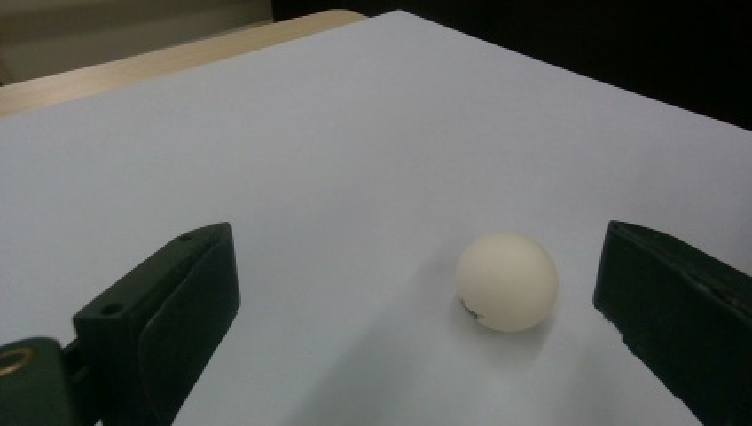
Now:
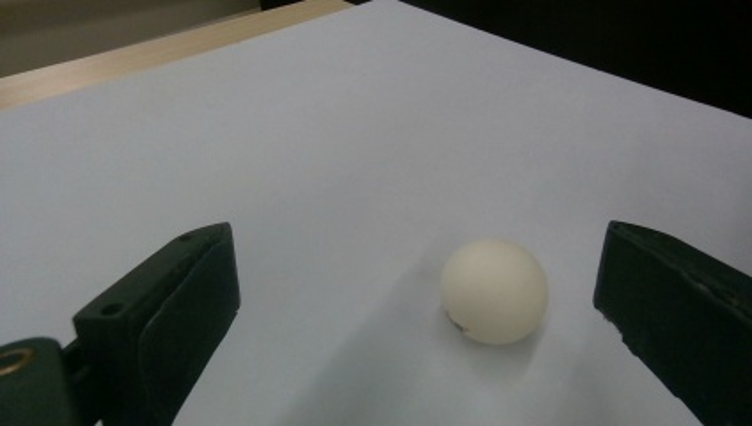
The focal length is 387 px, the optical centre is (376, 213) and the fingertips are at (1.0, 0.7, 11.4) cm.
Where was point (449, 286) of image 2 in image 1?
[465, 275]
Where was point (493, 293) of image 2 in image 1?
[508, 281]
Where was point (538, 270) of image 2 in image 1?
[549, 263]
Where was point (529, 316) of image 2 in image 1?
[540, 305]
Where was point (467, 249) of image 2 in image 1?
[482, 241]
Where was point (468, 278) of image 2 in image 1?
[484, 267]
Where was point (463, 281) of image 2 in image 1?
[479, 270]
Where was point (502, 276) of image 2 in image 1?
[516, 267]
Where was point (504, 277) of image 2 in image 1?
[518, 268]
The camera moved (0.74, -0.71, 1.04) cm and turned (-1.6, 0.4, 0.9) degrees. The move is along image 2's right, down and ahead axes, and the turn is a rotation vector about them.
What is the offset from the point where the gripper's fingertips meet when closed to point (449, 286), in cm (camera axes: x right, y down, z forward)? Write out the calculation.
Same point in image 1: (465, 275)
Lens distortion: small
Corrected for the turn = (465, 275) rotated by (1.6, -0.4, -0.9) degrees = (463, 262)
Disparity in y = 262 - 286 = -24 px
Pixels from centre = 262 - 213 = 49 px
Depth = (focal length * move down - pixels from centre * move ahead) / disparity = (387 * (-0.71) - 49 * 1.04) / (-24) = (-274.77 - 50.96) / (-24) = -325.73 / (-24) = 13.6 cm
Right of the camera = (x - centre x) * depth / focal length = (449 - 376) * 13.6 / 387 = 2.6 cm
Down from the camera = (y - centre y) * depth / focal length = (286 - 213) * 13.6 / 387 = 2.6 cm
From the fingertips = (right, down, depth) - fingertips = (2.6, 2.6, 13.6) - (1.0, 0.7, 11.4) = (1.6, 1.9, 2.2) cm
Would the fingertips close on that exact spot? no
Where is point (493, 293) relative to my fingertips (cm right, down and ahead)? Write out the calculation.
Same point in image 1: (508, 281)
Lens distortion: small
Corrected for the turn = (508, 281) rotated by (1.6, -0.4, -0.9) degrees = (505, 268)
Disparity in y = 268 - 293 = -25 px
Pixels from centre = 268 - 213 = 55 px
Depth = (focal length * move down - pixels from centre * move ahead) / disparity = (387 * (-0.71) - 55 * 1.04) / (-25) = (-274.77 - 57.2) / (-25) = -331.97 / (-25) = 13.3 cm
Right of the camera = (x - centre x) * depth / focal length = (493 - 376) * 13.3 / 387 = 4.0 cm
Down from the camera = (y - centre y) * depth / focal length = (293 - 213) * 13.3 / 387 = 2.7 cm
From the fingertips = (right, down, depth) - fingertips = (4.0, 2.7, 13.3) - (1.0, 0.7, 11.4) = (3.0, 2.0, 1.9) cm
Would the fingertips close on that exact spot? no
